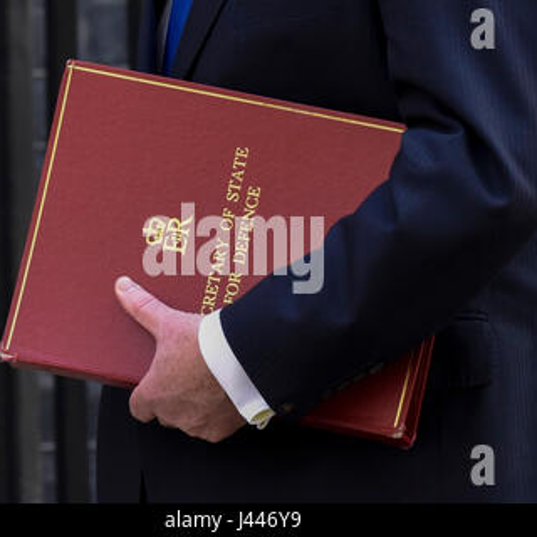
How wide should I open the fingers to get around the red folder at column 151, row 224 (metres)? Just the number. -> 0.24
wondering how long the white shirt cuff at column 232, row 373 is
Report lengths in metres. Just the number. -> 0.09
Say how far the white shirt cuff at column 232, row 373 is from the red folder at column 151, row 224. Report lengths in metres. Just the number. -> 0.14
